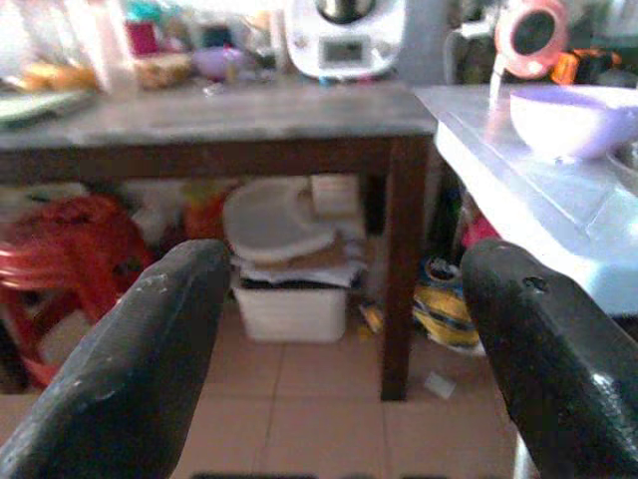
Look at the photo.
Along the camera's viewing axis, the spot at pixel <318, 197> is 122.7 centimeters out.
Along the camera's viewing axis, the spot at pixel <11, 221> is 95.9 centimeters out.
Along the camera's viewing axis, the spot at pixel <90, 72> is 100.9 centimeters out.
Along the camera's viewing axis, the spot at pixel <556, 426> is 6.5 centimeters out.
Along the camera's viewing axis, the spot at pixel <518, 364> is 7.5 centimeters out.
Along the camera's viewing axis, the spot at pixel <366, 309> is 117.2 centimeters out.
The range from the camera to the spot at pixel <585, 216> is 32.5 centimeters.
Measured in 3D, the distance from the spot at pixel <90, 72> to the spot at pixel <318, 197> is 67.5 centimeters.
